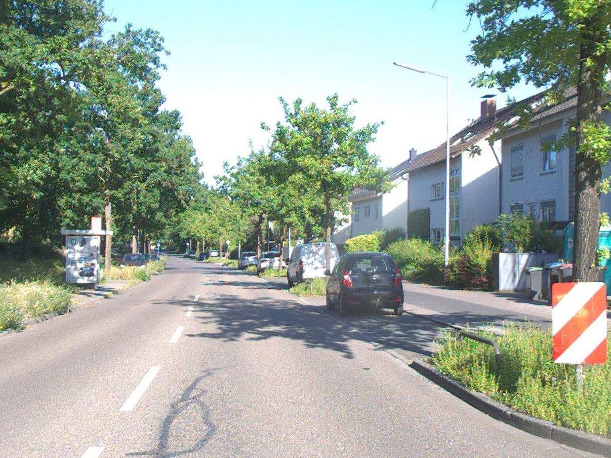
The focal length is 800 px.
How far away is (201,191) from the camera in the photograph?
6955 cm

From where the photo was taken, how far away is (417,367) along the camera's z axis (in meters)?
10.9

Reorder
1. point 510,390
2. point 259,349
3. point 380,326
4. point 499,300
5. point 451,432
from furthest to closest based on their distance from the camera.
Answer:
point 499,300, point 380,326, point 259,349, point 510,390, point 451,432

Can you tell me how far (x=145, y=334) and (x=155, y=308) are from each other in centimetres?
714

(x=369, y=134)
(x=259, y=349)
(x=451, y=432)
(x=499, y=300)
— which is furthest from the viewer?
(x=369, y=134)

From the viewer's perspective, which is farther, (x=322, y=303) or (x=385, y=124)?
(x=385, y=124)

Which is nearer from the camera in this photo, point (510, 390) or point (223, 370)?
point (510, 390)

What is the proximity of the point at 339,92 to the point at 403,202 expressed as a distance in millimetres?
39827

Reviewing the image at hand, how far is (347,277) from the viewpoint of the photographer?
1988 cm

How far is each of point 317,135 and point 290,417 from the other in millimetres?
24028

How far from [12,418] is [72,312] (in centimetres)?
1464

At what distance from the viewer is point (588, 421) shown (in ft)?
22.6

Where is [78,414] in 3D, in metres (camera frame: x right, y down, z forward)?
(-2.13, 1.66, 7.35)

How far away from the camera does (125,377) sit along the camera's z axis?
9736 millimetres

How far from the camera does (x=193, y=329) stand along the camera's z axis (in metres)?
15.9

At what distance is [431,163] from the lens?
2059 inches

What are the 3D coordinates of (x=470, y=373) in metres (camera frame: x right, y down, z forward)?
(1.89, 1.58, 9.20)

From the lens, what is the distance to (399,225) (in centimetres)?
6877

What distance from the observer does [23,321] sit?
1707cm

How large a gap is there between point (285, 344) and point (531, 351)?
511 cm

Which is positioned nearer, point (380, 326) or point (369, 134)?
point (380, 326)

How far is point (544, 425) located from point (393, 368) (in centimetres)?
356

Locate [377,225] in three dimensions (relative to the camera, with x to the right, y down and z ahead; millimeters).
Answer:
(6292, -252, 70430)
